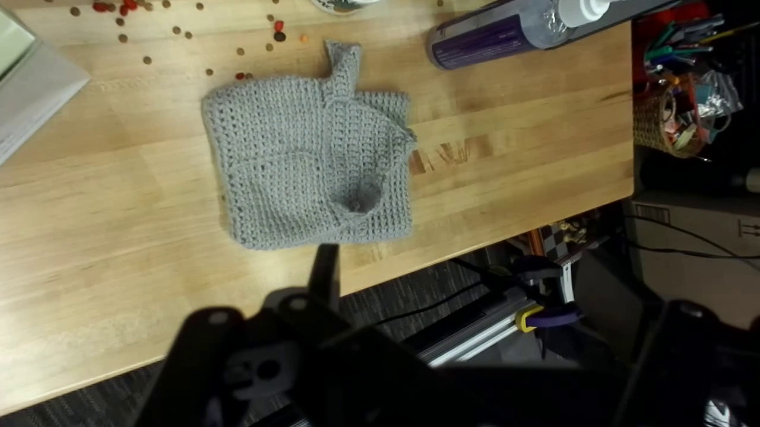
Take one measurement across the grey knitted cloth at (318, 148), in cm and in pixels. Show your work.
Actual size: about 18.2 cm
Opposite edges: (216, 170), (410, 129)
Size in the image = sqrt((410 - 216)^2 + (170 - 129)^2) = 198 px
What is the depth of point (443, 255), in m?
0.488
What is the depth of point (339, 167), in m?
0.401
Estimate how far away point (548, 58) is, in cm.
51.6
